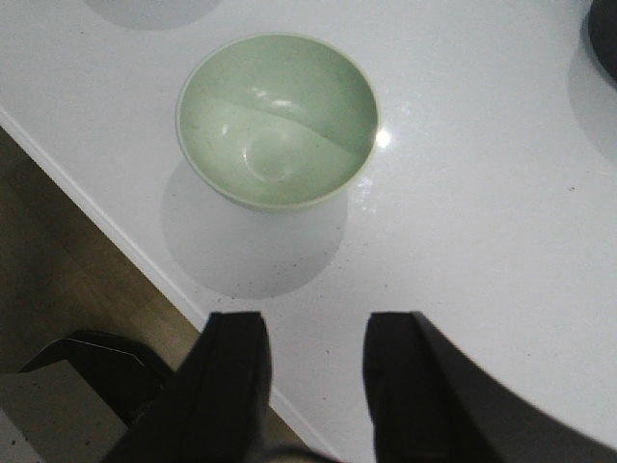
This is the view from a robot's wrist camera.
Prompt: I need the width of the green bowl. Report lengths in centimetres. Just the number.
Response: 12.8

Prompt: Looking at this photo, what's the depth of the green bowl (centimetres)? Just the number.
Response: 35.7

